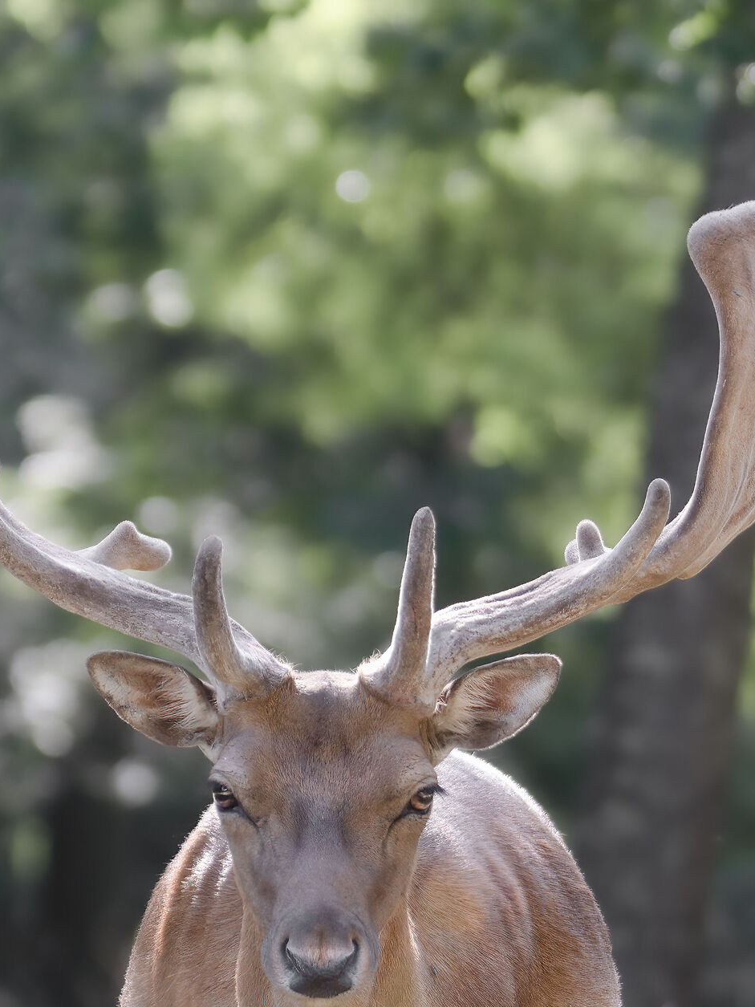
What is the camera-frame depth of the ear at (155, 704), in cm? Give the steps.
Edge pixels: (89, 674), (221, 722)
Real size across the view: about 10.0 cm
Size in pixels = sqrt((221 - 89)^2 + (722 - 674)^2) = 140 px
Focal length: about 12050 px
Depth = focal length * real size / size in pixels = 12050 * 10.0 / 140 = 860.7 cm
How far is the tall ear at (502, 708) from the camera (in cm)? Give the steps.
Edge pixels: (427, 723), (557, 682)
Real size across the view: about 9.7 cm
Size in pixels = sqrt((557 - 427)^2 + (723 - 682)^2) = 136 px
Depth = focal length * real size / size in pixels = 12050 * 9.7 / 136 = 859.4 cm
